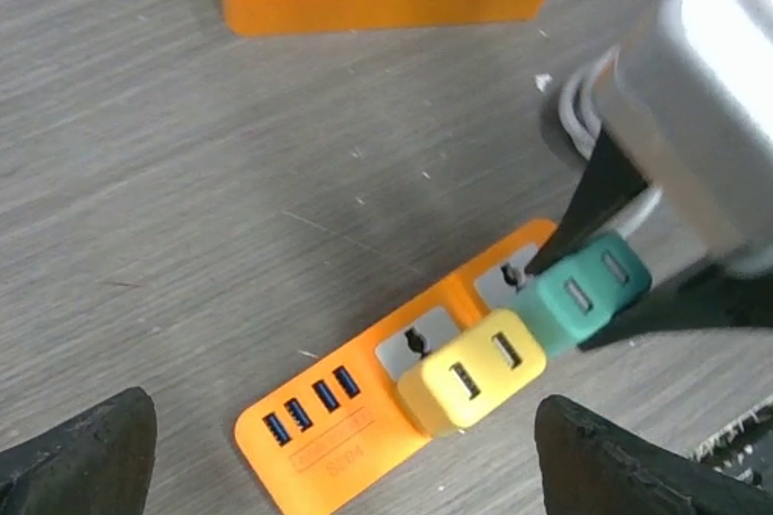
**Horizontally speaking, is the orange socket strip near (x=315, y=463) between the teal plug near (x=595, y=283) and the left edge of the image?**
yes

**After mirroring the image top-to-bottom, which would appear higher, the orange socket strip or the teal plug near (x=595, y=283)?**
the orange socket strip

**If the teal plug near (x=595, y=283) and the orange socket strip traded places, would the teal plug near (x=595, y=283) then be on the left or right of the orange socket strip in the photo?**
left

